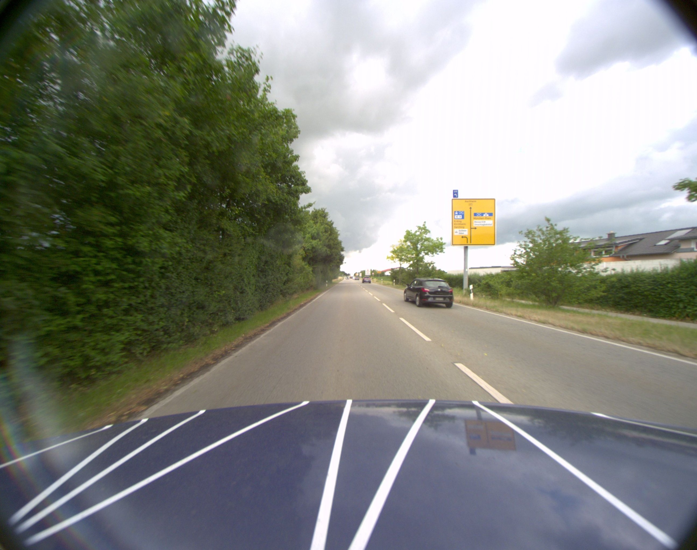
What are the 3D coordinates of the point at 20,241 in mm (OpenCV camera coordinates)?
(-3340, -368, 2485)

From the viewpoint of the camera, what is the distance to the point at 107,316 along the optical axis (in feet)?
12.4

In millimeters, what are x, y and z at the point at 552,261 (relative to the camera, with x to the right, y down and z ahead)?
(8490, -683, 10251)

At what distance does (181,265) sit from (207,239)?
4.39 feet

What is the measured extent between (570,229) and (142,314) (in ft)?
44.7

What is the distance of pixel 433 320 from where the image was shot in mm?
8811

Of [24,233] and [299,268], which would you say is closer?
[24,233]

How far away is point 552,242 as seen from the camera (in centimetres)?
971

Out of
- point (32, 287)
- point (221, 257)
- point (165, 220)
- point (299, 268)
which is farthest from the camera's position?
point (299, 268)

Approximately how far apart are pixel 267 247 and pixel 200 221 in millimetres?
4696

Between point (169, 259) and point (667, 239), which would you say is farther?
point (667, 239)

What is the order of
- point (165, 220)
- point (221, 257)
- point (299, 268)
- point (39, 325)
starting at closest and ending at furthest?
point (39, 325) < point (165, 220) < point (221, 257) < point (299, 268)

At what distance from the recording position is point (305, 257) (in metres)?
21.7

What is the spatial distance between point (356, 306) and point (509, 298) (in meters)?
8.56

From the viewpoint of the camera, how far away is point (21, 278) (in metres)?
2.62

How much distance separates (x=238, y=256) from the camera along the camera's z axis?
7.97 m

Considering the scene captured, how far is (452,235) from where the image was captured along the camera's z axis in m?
18.4

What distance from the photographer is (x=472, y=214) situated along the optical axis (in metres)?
18.3

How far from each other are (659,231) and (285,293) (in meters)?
38.7

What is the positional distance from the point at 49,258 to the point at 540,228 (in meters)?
13.3

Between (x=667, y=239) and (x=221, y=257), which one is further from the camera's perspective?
(x=667, y=239)

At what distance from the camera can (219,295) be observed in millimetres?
6897

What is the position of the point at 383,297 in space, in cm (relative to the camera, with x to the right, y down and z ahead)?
(237, 141, 1710)
